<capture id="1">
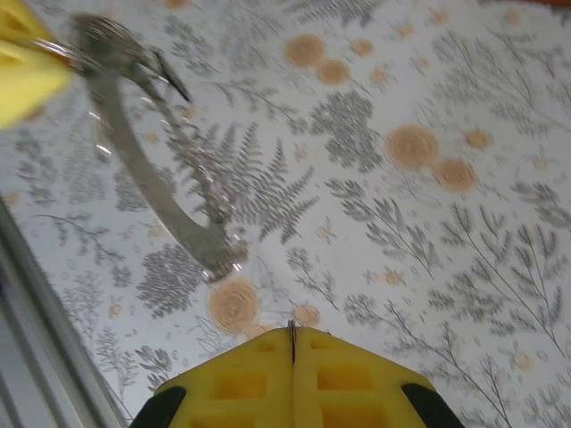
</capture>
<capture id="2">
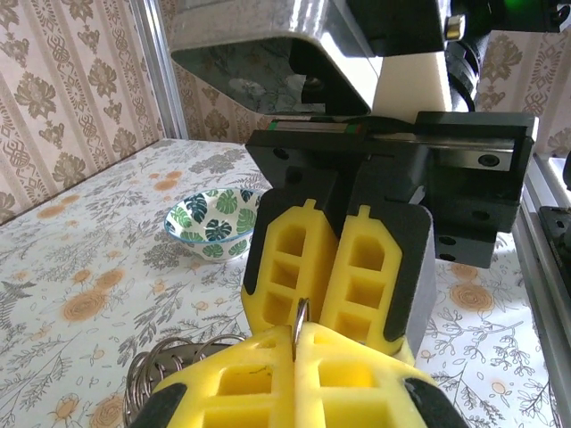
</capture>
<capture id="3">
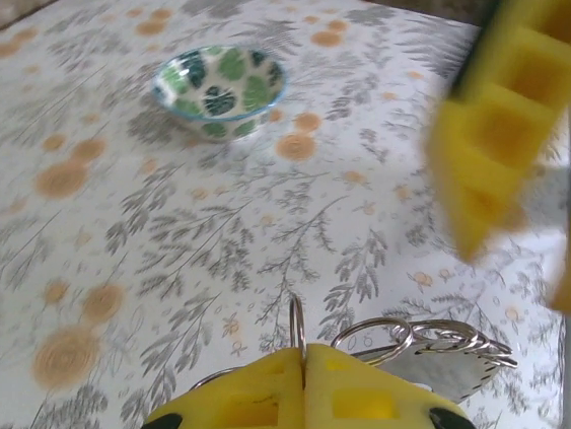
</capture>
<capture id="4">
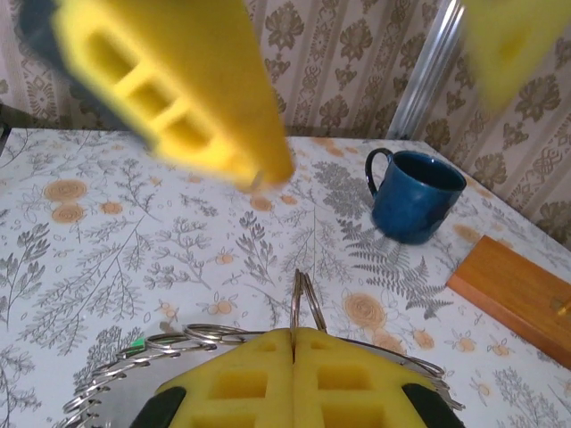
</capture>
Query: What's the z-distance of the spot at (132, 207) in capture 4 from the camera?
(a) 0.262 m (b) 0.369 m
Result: (b) 0.369 m
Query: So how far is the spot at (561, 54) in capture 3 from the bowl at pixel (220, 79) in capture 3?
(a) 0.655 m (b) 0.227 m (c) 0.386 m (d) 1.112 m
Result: (c) 0.386 m
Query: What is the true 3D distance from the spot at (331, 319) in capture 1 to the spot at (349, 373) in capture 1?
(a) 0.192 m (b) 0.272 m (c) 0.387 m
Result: (a) 0.192 m
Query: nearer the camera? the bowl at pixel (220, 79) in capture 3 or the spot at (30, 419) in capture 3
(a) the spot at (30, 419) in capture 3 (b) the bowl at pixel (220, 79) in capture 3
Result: (a) the spot at (30, 419) in capture 3
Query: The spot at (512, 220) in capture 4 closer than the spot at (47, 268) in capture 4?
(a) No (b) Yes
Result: (a) No
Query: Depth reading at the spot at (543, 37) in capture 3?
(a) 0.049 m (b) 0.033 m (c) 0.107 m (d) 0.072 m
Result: (d) 0.072 m
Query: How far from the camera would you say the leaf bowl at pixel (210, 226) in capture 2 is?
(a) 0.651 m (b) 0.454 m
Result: (b) 0.454 m
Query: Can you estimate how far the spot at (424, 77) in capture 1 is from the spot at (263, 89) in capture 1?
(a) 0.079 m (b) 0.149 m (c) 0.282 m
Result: (b) 0.149 m
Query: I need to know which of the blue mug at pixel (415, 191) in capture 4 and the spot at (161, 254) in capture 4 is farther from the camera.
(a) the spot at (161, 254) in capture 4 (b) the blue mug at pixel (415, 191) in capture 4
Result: (b) the blue mug at pixel (415, 191) in capture 4
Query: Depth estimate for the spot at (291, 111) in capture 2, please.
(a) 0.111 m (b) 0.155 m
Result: (a) 0.111 m
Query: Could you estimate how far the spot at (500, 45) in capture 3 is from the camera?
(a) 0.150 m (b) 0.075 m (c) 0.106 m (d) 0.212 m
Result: (b) 0.075 m
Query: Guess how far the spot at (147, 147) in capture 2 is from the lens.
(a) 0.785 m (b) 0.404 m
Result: (a) 0.785 m
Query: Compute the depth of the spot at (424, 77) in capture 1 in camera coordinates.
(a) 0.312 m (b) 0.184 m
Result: (a) 0.312 m
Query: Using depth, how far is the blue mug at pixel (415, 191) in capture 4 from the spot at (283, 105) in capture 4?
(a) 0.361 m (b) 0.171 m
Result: (a) 0.361 m
